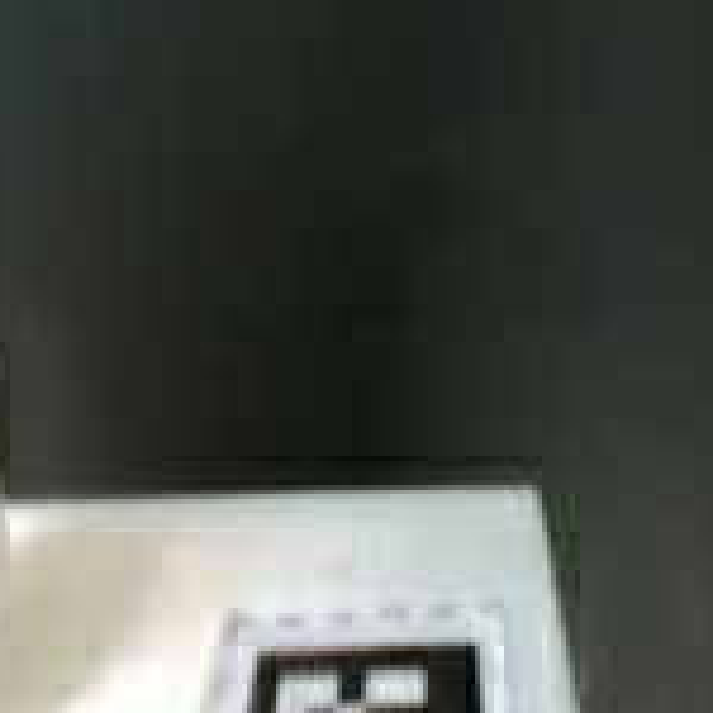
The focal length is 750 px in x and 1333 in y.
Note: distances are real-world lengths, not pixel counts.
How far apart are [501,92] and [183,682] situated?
0.075m

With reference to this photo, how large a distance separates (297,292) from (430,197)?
0.025m

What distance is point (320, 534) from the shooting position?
95 millimetres

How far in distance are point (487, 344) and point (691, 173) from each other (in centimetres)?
3.9

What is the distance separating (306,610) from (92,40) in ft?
0.240

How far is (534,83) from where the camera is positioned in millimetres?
124

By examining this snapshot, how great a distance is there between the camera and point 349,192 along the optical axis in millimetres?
130

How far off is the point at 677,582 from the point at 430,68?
0.072 metres

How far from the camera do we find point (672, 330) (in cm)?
13.0

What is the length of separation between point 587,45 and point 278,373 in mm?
62

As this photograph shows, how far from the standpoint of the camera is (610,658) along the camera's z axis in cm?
14.3

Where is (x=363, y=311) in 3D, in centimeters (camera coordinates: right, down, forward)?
(0.1, -0.5, 13.4)

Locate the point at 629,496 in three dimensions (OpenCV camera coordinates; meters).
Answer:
(0.051, 0.015, 0.136)

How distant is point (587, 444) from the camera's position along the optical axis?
0.443 ft

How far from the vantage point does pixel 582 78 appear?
4.85 inches

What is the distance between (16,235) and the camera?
0.448 feet

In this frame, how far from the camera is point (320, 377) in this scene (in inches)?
5.38

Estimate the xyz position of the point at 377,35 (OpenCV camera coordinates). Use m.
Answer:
(0.004, -0.030, 0.125)
